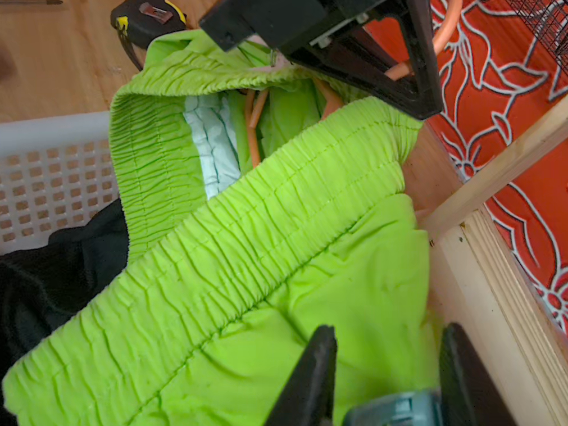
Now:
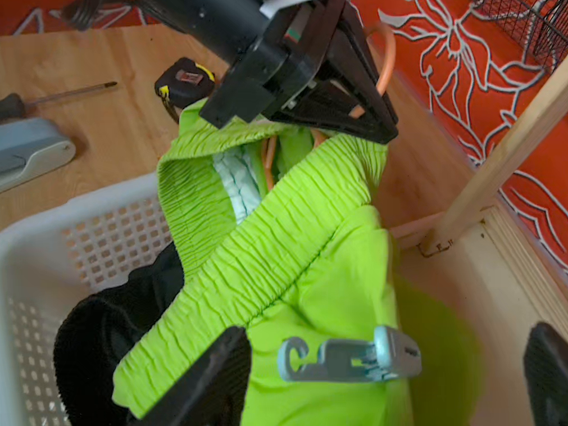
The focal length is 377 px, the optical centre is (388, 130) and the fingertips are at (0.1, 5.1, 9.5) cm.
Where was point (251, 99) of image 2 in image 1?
[288, 12]
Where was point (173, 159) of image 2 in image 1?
[136, 94]
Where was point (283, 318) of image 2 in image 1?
[273, 329]
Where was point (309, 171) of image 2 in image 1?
[328, 137]
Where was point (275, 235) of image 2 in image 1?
[269, 214]
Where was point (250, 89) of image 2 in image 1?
out of view
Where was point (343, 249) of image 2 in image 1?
[365, 248]
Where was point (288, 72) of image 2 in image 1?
out of view
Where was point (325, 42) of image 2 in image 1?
out of view
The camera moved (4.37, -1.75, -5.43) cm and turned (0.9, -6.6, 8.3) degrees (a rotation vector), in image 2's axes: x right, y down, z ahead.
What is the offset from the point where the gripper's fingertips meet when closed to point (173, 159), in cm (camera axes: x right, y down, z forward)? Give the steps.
Match in image 1: (136, 94)
Lens distortion: small, but non-square pixels can throw off triangulation
Depth by eye ~ 29.9 cm
Right of the camera = (x - centre x) * depth / focal length = (173 - 388) * 29.9 / 377 = -17.1 cm
Down from the camera = (y - centre y) * depth / focal length = (159 - 130) * 29.9 / 377 = 2.3 cm
Offset = (right, down, depth) - fingertips = (-17.1, 2.3, 29.9) - (0.1, 5.1, 9.5) = (-17.2, -2.8, 20.4) cm
Between the fingers? no
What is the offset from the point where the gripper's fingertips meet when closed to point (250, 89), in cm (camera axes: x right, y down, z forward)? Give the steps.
Match in image 1: out of view, so can't triangulate
Depth by eye ~ 17.3 cm
Right of the camera = (x - centre x) * depth / focal length = (250 - 388) * 17.3 / 377 = -6.3 cm
Down from the camera = (y - centre y) * depth / focal length = (89 - 130) * 17.3 / 377 = -1.9 cm
Offset = (right, down, depth) - fingertips = (-6.3, -1.9, 17.3) - (0.1, 5.1, 9.5) = (-6.4, -7.0, 7.8) cm
Between the fingers? no
